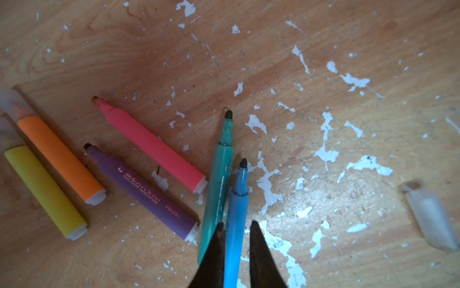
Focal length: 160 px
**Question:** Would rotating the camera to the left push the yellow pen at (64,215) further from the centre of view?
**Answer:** no

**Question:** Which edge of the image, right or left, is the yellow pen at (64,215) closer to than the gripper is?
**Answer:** left

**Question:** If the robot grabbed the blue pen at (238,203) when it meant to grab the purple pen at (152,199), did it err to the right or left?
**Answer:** right

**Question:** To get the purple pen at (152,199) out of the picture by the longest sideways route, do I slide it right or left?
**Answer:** right

